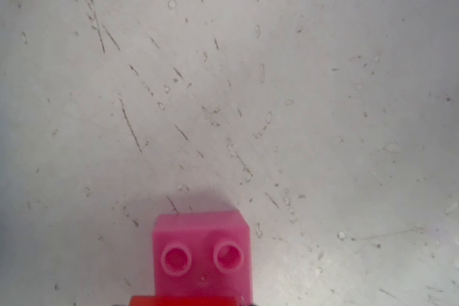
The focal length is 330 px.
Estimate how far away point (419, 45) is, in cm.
12.1
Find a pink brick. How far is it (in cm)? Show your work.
Location: (201, 250)
Endpoints: (154, 260), (250, 257)
Size in the image = √((250 − 154)² + (260 − 257)²) = 96 px
Actual size ≈ 3.1 cm
Distance = focal length × actual size ÷ size in the image = 330 × 3.1 ÷ 96 = 10.7 cm
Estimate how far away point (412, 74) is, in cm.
12.1
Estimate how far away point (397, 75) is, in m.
0.121
